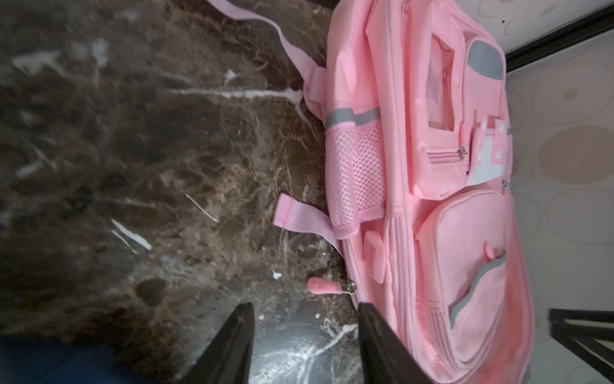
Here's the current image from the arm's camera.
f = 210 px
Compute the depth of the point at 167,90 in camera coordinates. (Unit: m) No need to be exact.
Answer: Around 0.15 meters.
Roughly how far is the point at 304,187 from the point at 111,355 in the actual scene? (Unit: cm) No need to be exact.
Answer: Around 16 centimeters, point to point.
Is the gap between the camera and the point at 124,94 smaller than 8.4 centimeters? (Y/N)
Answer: N
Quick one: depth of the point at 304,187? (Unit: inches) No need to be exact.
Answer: Maybe 8 inches.
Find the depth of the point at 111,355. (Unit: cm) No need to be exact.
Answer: Around 12 centimeters.
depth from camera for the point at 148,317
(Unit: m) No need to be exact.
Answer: 0.13 meters.
